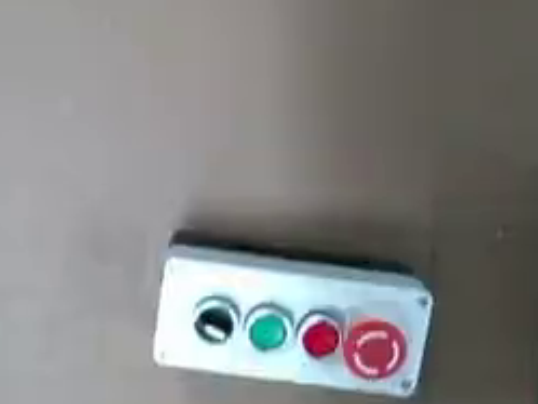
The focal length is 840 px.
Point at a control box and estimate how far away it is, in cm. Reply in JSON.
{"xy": [240, 314], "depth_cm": 52.4}
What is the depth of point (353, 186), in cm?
57.5
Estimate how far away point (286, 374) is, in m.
0.53
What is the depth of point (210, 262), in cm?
52.4
